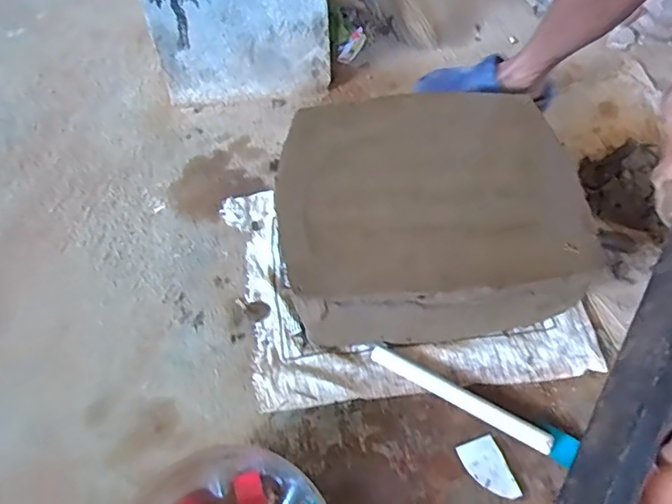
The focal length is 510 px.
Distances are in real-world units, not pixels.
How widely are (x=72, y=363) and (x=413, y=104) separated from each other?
0.657 m

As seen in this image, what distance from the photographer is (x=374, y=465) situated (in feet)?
2.217

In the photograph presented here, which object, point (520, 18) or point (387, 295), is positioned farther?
point (520, 18)

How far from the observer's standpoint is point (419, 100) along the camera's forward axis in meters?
0.814

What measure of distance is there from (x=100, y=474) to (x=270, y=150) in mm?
655

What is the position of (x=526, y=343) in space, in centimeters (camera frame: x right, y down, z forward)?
(29.1, 13.9, 77.3)

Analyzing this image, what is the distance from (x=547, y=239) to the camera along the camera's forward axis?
66.9 cm

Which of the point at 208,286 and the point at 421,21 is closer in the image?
the point at 208,286

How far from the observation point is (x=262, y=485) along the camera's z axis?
633mm

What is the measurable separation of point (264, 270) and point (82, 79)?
711mm

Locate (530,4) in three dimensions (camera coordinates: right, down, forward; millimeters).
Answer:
(509, -648, 1324)

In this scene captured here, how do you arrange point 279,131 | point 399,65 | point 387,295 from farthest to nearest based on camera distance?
point 399,65
point 279,131
point 387,295

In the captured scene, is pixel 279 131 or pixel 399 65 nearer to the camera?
pixel 279 131

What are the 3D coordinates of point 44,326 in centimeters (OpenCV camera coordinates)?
(-45.3, 11.5, 78.6)

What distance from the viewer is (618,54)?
4.013ft

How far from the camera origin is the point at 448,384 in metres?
0.725

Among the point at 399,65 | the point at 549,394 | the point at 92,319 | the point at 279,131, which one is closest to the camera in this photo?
the point at 549,394

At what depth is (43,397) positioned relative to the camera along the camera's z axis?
0.723 meters

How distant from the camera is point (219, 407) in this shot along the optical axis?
0.727 m

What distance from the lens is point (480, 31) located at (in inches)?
49.89

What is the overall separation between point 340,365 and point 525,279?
0.948 ft

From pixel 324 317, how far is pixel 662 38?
3.717ft

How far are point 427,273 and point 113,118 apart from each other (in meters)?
0.826
